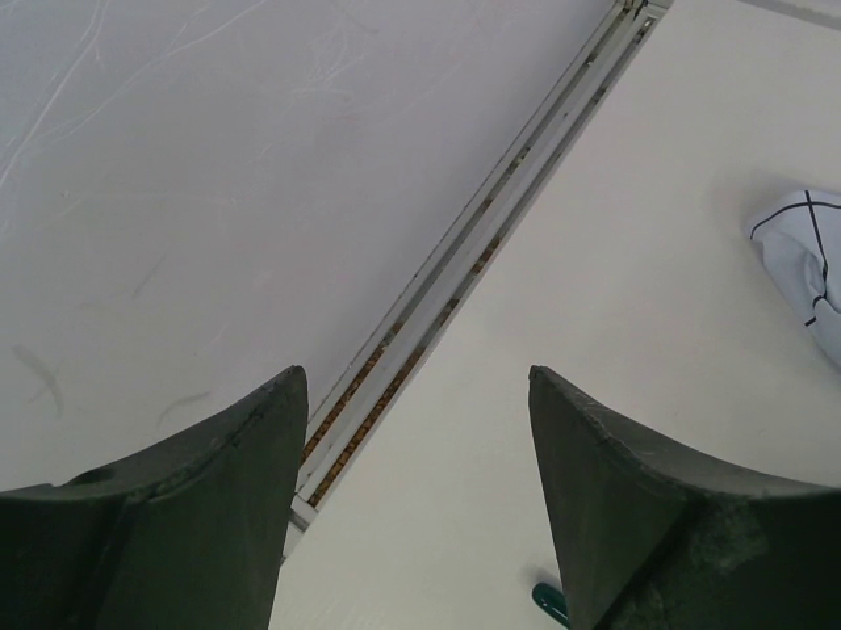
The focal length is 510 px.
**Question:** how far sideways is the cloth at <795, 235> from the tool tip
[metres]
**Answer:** right by 0.268 m

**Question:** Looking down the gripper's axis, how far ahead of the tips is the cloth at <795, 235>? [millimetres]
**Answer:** 192 mm

